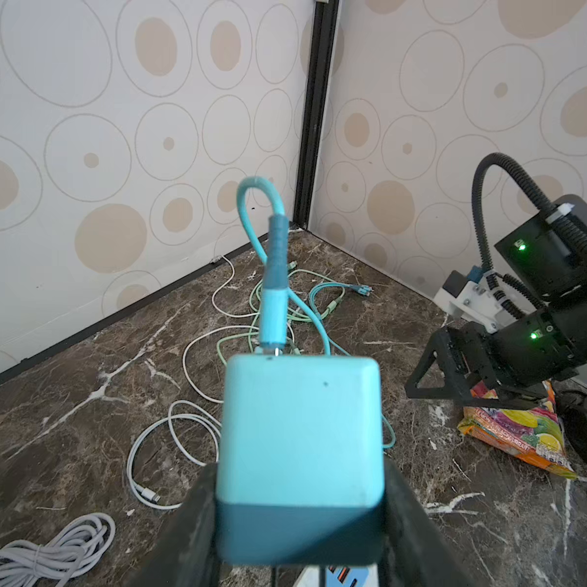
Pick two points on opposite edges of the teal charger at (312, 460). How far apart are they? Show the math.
Physical span ≈ 3.9 cm
Edges: (219, 458), (383, 462)
Span in the image = √((383 − 219)² + (462 − 458)²) = 164 px
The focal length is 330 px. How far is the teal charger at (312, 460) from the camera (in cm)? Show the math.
Distance = focal length × physical span / span in the image = 330 × 3.9 / 164 = 7.8 cm
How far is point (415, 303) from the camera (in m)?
0.61
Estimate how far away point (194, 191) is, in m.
0.57
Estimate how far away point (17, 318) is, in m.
0.44
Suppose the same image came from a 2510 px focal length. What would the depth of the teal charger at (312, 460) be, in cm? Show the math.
Distance = focal length × physical span / span in the image = 2510 × 3.9 / 164 = 59.7 cm
